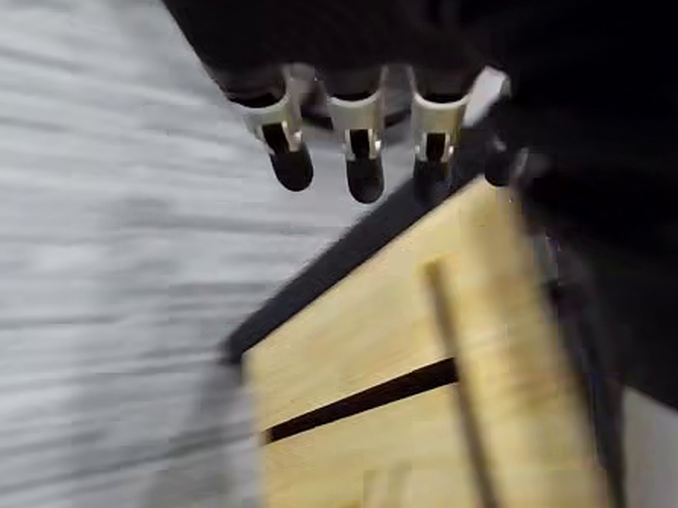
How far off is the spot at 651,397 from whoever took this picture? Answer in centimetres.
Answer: 5.8 centimetres.
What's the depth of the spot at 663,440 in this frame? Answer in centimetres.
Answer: 5.7 centimetres.
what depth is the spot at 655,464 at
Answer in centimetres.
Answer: 5.9 centimetres.
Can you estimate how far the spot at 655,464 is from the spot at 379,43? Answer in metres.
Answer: 0.075 metres.
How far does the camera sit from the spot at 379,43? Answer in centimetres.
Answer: 7.6 centimetres.
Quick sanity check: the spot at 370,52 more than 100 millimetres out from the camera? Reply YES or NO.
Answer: NO.
